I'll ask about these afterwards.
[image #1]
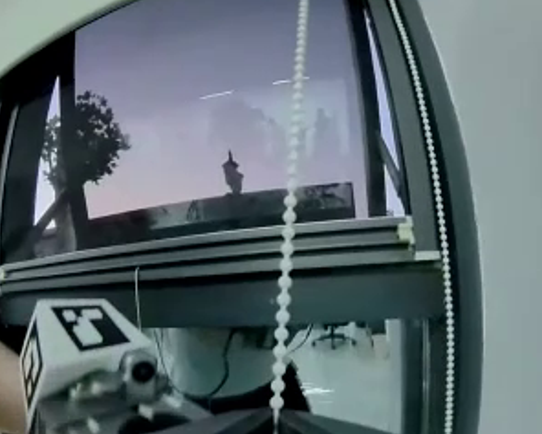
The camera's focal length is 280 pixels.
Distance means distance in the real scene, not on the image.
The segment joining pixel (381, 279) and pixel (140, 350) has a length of 29 cm.
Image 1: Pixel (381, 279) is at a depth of 33 cm.
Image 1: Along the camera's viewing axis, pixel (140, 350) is 18 cm out.
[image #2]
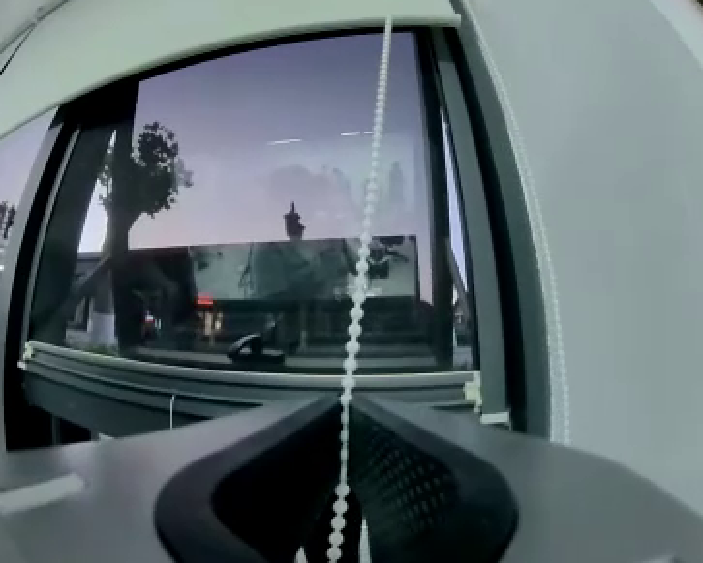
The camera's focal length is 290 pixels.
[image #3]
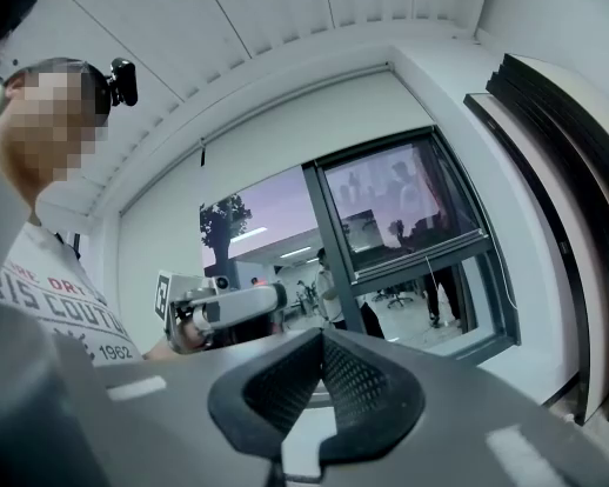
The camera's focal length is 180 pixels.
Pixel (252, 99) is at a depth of 115 cm.
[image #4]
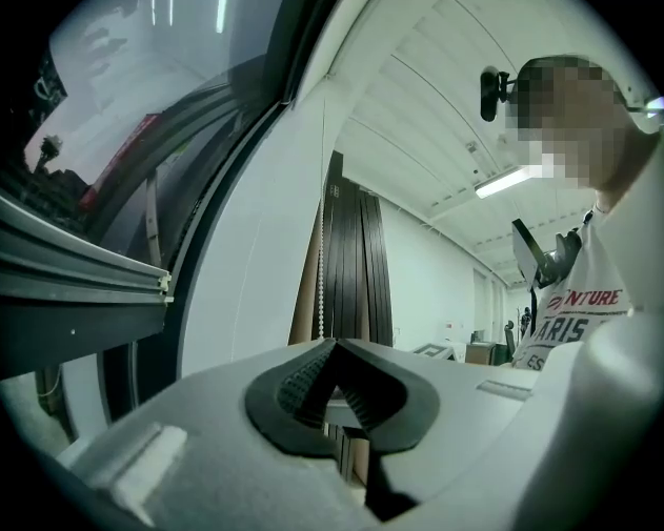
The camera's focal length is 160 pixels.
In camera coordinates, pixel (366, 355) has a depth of 8 cm.
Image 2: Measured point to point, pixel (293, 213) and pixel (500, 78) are 39 cm apart.
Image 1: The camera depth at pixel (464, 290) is 27 cm.
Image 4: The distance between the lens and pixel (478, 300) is 303 cm.
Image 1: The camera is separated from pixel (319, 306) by 34 cm.
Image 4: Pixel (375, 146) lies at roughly 150 cm from the camera.
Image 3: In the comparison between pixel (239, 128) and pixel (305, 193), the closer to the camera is pixel (305, 193).
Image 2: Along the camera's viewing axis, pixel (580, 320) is 23 cm out.
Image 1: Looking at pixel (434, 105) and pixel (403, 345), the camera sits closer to pixel (434, 105).
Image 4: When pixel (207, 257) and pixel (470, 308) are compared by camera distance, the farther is pixel (470, 308).
